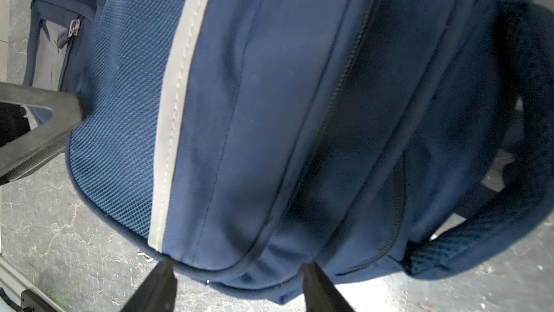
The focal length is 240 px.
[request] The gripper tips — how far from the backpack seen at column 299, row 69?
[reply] ~2.9 inches
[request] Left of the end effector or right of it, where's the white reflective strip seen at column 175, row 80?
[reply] left
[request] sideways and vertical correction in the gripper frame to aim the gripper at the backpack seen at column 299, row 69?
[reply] 0.7 inches right / 2.8 inches up
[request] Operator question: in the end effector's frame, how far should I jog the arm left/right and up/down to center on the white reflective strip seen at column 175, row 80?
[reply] 1.0 inches left / 2.5 inches up
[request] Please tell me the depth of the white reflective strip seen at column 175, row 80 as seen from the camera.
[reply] ~3.6 inches
